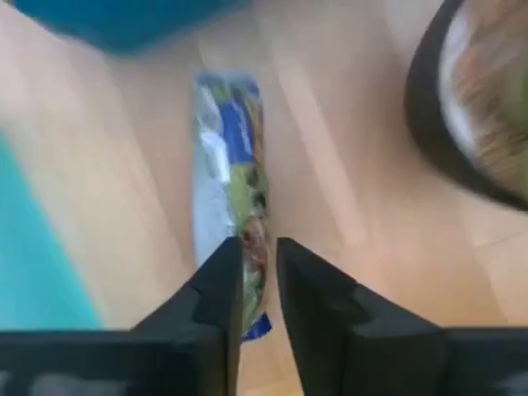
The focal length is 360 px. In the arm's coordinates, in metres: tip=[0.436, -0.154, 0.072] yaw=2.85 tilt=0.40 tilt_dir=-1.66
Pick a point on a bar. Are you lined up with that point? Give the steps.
Bar: at (229, 198)
Going straight down, the gripper lands at: (261, 244)
Gap right in the picture ≈ -0.013 m
Gap up in the picture ≈ 0.020 m
Picture right, in the arm's axes = (cos(yaw), sin(yaw)) = (cos(2.85), sin(2.85)) = (-0.958, 0.287)
Picture up, in the arm's axes = (-sin(yaw), cos(yaw)) = (-0.287, -0.958)
Move = gap right · picture right + gap up · picture up = -0.013 · (-0.958, 0.287) + 0.020 · (-0.287, -0.958) = (0.007, -0.023) m
Target = tip + move = (0.436, -0.154) + (0.007, -0.023) = (0.443, -0.177) m
Distance to move = √(0.007² + (-0.023)²) = 0.024 m
Lined up (within 0.02 m)? 0.024 ≥ 0.02, so no
